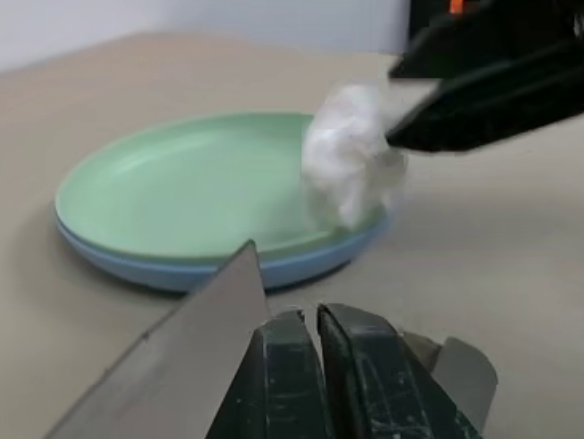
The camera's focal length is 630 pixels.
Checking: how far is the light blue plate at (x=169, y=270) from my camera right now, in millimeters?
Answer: Estimated at 258 mm.
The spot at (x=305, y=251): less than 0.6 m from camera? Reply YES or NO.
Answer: YES.
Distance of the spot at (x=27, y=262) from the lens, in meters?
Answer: Its depth is about 0.315 m.
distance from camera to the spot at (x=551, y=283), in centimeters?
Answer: It's about 28.2 cm away.
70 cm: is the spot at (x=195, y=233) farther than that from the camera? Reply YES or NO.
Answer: NO.
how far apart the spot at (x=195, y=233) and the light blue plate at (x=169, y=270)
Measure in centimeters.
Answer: Looks like 6.7 cm.
